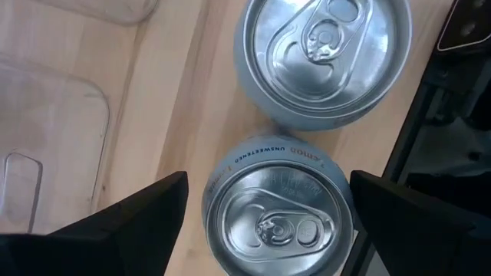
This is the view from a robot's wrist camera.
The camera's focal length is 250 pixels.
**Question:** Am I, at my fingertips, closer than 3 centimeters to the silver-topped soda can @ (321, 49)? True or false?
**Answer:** false

